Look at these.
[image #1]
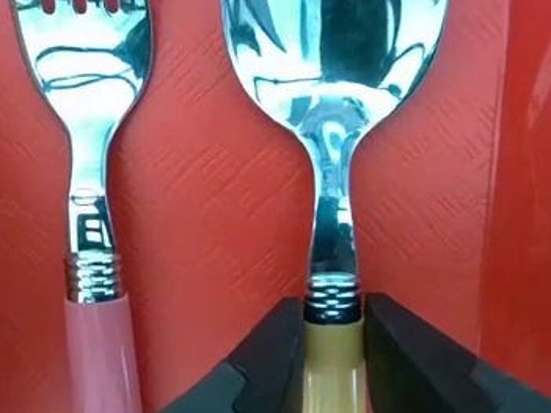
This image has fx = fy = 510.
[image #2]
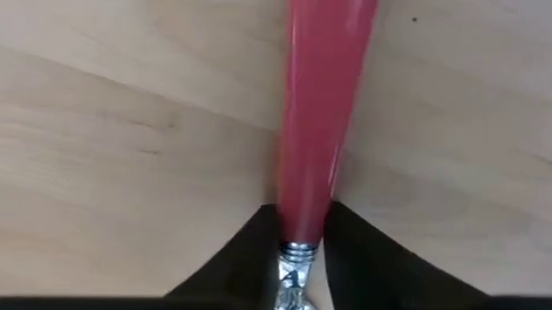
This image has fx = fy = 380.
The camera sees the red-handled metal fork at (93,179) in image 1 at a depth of 10.8 centimeters.
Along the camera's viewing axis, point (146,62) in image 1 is 10.8 centimeters out.
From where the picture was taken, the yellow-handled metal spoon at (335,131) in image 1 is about 10.2 centimeters away.
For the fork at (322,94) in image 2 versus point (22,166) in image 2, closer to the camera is the fork at (322,94) in image 2.
